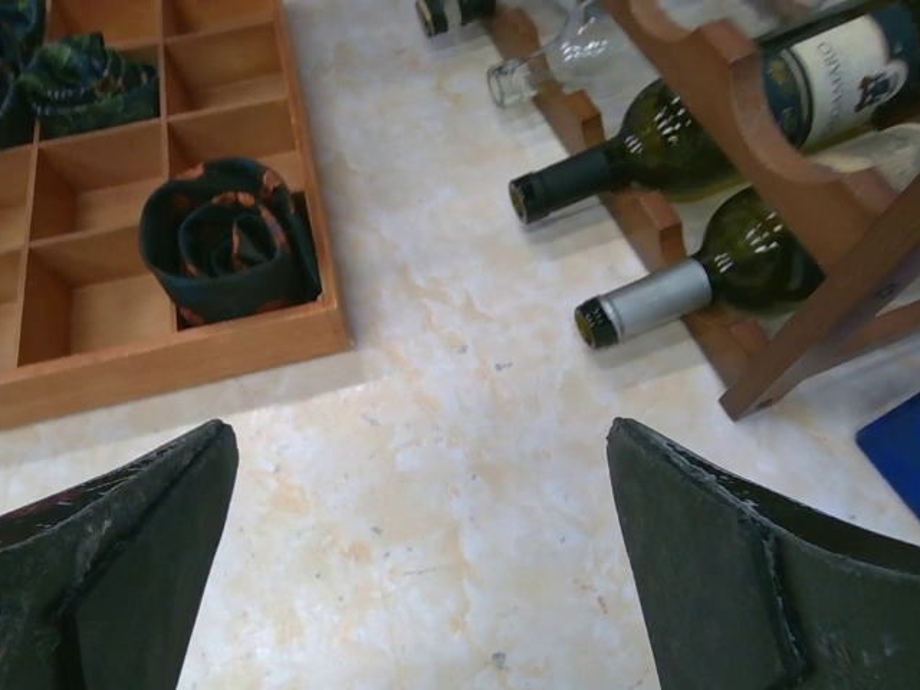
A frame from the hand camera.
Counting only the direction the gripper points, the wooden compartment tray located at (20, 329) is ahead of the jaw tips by 14.5cm.
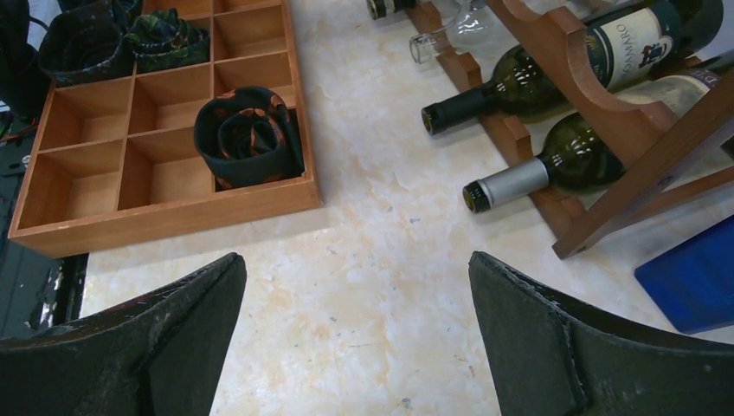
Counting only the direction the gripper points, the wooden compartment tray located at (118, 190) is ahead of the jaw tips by 14.6cm.
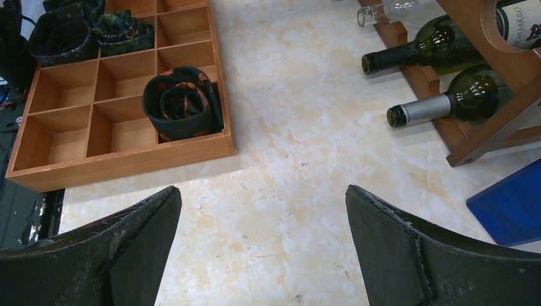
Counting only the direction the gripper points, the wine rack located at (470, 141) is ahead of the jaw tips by 12.8cm.
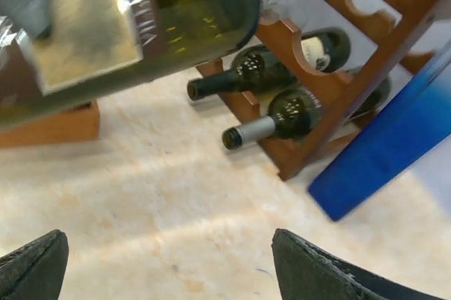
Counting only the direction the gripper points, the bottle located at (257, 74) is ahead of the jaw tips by 37.0cm.
